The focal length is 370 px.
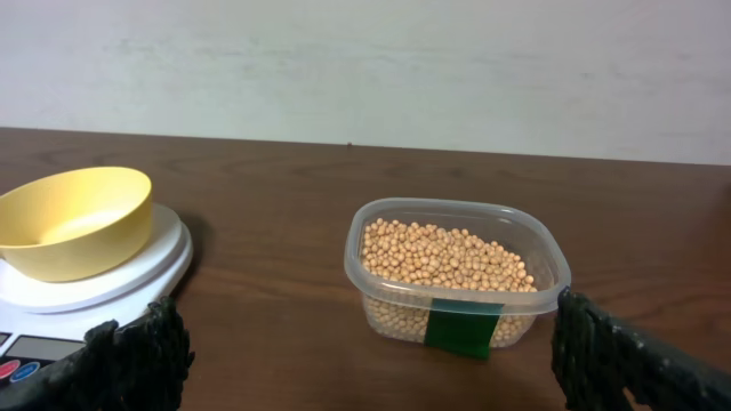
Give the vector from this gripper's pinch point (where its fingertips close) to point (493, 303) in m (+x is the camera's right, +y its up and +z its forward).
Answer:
(0.083, -0.028, 0.137)

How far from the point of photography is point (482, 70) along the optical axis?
54.2 centimetres

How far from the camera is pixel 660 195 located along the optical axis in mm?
487

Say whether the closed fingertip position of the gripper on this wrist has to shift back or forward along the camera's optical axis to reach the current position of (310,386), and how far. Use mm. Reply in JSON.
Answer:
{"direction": "forward", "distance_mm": 162}

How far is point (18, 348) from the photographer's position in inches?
10.09

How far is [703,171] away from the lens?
55.5cm

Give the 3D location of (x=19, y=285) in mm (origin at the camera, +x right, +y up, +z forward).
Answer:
(-264, -64, 284)

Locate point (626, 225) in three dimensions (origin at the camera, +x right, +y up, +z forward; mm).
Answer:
(308, -25, 428)

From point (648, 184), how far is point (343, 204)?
0.429m

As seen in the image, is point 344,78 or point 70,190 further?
point 344,78

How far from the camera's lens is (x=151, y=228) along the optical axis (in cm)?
33.3

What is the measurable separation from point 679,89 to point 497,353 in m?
0.526

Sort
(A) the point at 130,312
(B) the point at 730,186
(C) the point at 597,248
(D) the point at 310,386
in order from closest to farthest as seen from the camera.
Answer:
(D) the point at 310,386 → (A) the point at 130,312 → (C) the point at 597,248 → (B) the point at 730,186

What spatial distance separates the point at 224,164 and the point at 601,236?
0.500 metres

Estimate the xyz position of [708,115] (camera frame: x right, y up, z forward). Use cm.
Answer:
(52.4, 13.3, 55.5)

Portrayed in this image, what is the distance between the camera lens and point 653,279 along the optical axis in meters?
0.351

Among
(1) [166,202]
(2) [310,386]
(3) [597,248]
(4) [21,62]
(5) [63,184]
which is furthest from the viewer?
(4) [21,62]

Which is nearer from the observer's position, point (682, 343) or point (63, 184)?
point (682, 343)

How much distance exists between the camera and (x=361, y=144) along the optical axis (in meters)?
0.616

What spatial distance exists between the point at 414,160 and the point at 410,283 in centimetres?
35.2

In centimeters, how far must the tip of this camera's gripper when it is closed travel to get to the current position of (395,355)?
20.2

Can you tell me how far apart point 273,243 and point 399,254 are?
15.6 cm

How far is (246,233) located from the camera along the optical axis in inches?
16.03

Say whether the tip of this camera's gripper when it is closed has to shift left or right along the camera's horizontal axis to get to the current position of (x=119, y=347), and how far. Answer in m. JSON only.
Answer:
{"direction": "left", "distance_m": 0.047}

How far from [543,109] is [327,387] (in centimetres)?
51.2

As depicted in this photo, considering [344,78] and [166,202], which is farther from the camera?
[344,78]

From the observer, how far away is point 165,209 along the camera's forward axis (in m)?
0.371
